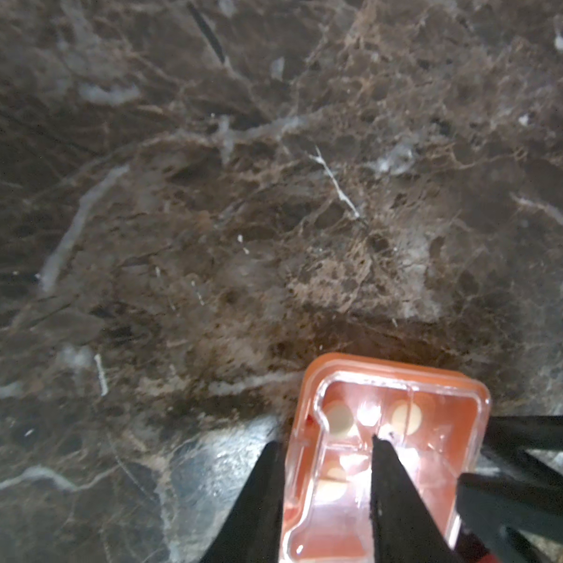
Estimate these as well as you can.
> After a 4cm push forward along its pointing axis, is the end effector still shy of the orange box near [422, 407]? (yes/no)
no
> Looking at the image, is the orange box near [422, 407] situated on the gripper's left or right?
right
